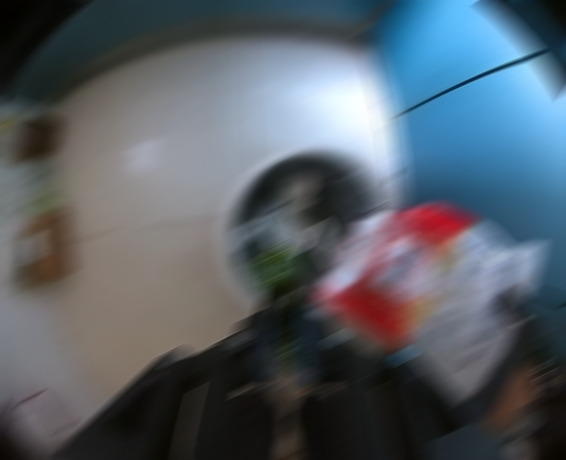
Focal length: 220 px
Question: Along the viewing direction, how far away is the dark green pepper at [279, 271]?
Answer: 0.120 metres

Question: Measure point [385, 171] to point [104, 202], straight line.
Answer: 0.814 metres

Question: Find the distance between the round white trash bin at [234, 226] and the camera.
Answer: 0.266 metres

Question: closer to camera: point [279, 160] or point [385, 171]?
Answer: Point [279, 160]

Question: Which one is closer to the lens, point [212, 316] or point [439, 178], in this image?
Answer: Point [439, 178]

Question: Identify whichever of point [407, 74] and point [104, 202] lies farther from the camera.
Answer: Point [104, 202]

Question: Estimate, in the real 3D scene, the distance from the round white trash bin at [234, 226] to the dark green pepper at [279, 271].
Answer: 0.163 metres

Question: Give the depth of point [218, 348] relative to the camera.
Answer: 0.072 metres

